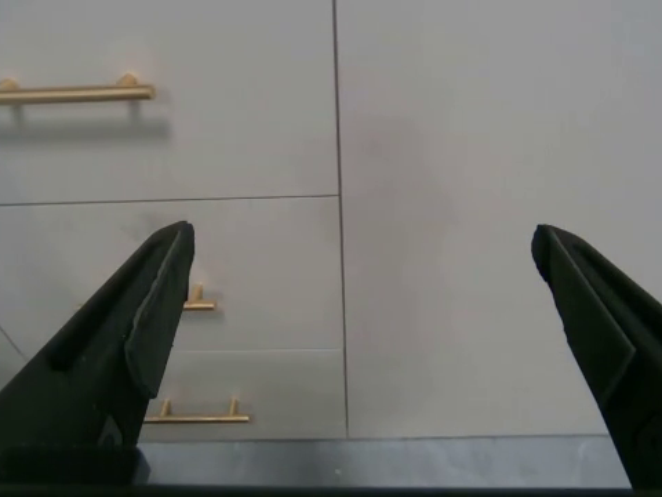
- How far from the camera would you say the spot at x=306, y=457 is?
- It's roughly 0.754m from the lens.
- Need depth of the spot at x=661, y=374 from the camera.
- I'd estimate 0.077m.
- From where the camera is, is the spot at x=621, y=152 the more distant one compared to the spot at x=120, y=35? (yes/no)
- Yes
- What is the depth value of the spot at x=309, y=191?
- It's 0.419m away.
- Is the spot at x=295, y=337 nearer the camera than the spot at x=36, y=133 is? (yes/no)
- No
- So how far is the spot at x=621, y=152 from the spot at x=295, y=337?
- Around 0.404m, point to point.
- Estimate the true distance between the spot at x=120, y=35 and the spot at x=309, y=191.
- I'd say 0.191m.
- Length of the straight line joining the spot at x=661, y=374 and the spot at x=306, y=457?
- About 0.759m.
